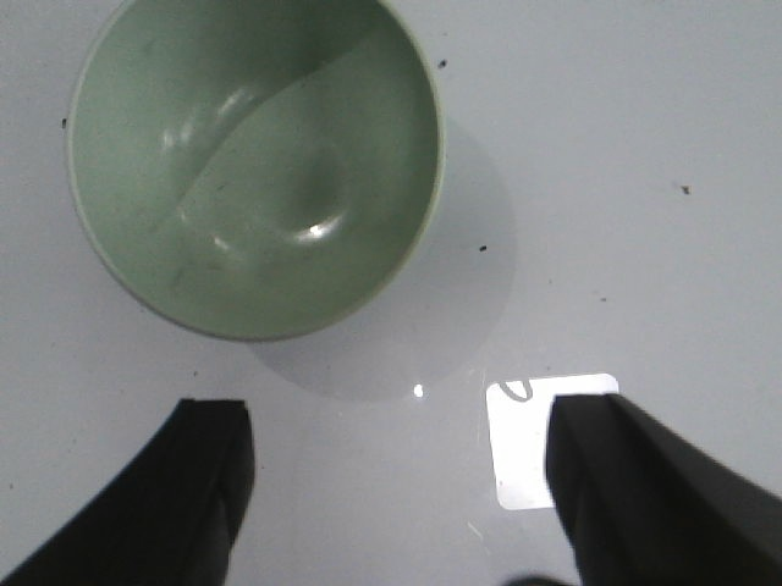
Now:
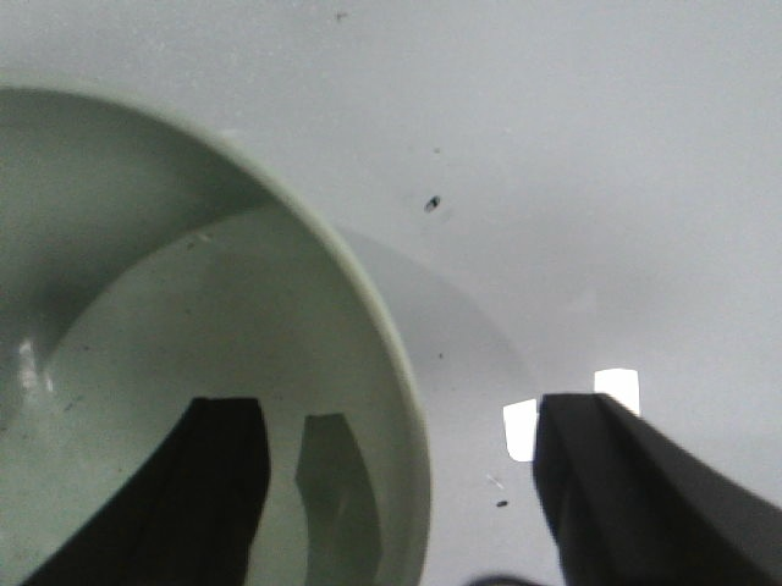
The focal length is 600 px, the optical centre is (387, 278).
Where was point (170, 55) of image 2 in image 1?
out of view
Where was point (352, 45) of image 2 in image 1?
out of view
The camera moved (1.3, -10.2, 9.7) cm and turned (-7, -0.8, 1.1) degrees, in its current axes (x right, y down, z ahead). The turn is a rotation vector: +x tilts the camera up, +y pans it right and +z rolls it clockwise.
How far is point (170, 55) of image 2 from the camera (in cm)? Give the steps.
Same point in image 1: out of view, so can't triangulate
Estimated depth ~ 15.5 cm
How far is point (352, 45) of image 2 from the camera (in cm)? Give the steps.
Same point in image 1: out of view, so can't triangulate
Estimated depth ~ 15.1 cm
